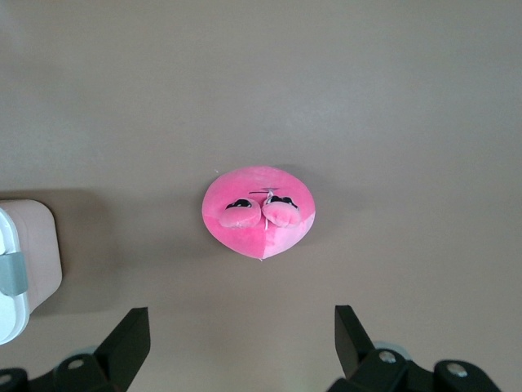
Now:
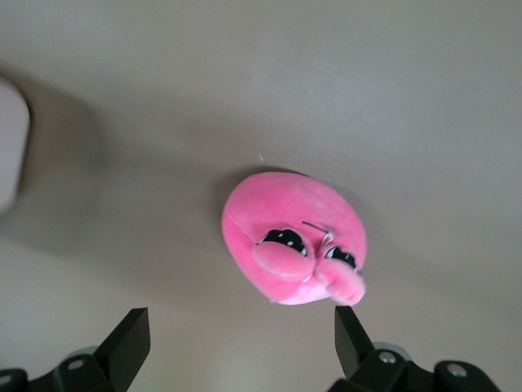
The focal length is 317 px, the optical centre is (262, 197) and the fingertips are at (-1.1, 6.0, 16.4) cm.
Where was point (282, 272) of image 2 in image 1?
[237, 221]
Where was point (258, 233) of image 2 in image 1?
[221, 211]
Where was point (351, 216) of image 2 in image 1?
[286, 177]
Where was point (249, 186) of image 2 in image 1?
[210, 189]
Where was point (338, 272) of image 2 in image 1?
[275, 208]
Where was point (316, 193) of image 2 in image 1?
[255, 172]
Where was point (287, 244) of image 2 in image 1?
[237, 206]
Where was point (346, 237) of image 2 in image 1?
[285, 190]
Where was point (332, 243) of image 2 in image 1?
[270, 196]
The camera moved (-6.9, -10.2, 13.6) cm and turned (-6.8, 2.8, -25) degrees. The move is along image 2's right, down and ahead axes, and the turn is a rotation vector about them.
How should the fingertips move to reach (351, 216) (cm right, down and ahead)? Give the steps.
Match in image 1: (286, 177)
Lens distortion: small
With the camera's turn undone = (286, 177) rotated by (6.8, -2.8, 25) degrees = (286, 149)
Shift in y = 149 - 216 = -67 px
Pixels from centre = 149 - 197 = -48 px
Depth = (focal length * move down - pixels from centre * move ahead) / shift = (317 * (-10.2) - (-48) * 13.6) / (-67) = (-3233.4 - (-652.8)) / (-67) = -2580.6 / (-67) = 38.5 cm
Right of the camera = (x - centre x) * depth / focal length = (351 - 262) * 38.5 / 317 = 10.8 cm
Down from the camera = (y - centre y) * depth / focal length = (216 - 197) * 38.5 / 317 = 2.3 cm
Offset = (right, down, depth) - fingertips = (10.8, 2.3, 38.5) - (-1.1, 6.0, 16.4) = (11.9, -3.7, 22.1) cm
Would the fingertips close on that exact spot? no
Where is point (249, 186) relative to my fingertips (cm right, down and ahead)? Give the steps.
Match in image 1: (210, 189)
Lens distortion: small
With the camera's turn undone = (210, 189) rotated by (6.8, -2.8, 25) degrees = (210, 127)
Shift in y = 127 - 186 = -59 px
Pixels from centre = 127 - 197 = -70 px
Depth = (focal length * move down - pixels from centre * move ahead) / shift = (317 * (-10.2) - (-70) * 13.6) / (-59) = (-3233.4 - (-952)) / (-59) = -2281.4 / (-59) = 38.7 cm
Right of the camera = (x - centre x) * depth / focal length = (249 - 262) * 38.7 / 317 = -1.6 cm
Down from the camera = (y - centre y) * depth / focal length = (186 - 197) * 38.7 / 317 = -1.3 cm
Offset = (right, down, depth) - fingertips = (-1.6, -1.3, 38.7) - (-1.1, 6.0, 16.4) = (-0.5, -7.3, 22.3) cm
Would the fingertips close on that exact spot? no
